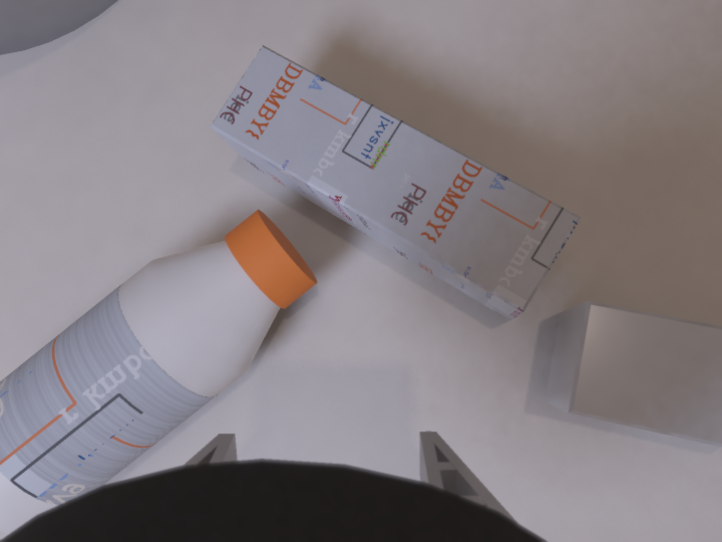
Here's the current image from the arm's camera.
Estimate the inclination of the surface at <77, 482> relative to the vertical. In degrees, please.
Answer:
28°
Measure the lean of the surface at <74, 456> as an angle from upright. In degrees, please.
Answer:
48°
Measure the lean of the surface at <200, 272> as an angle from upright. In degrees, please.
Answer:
61°
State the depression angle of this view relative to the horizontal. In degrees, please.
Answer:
78°
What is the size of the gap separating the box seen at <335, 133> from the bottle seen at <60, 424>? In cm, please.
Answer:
1.3cm
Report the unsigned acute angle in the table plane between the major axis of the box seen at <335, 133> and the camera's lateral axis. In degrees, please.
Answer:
32°
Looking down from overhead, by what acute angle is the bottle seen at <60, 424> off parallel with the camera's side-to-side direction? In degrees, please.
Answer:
37°
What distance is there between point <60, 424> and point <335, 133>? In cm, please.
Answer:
11.4cm
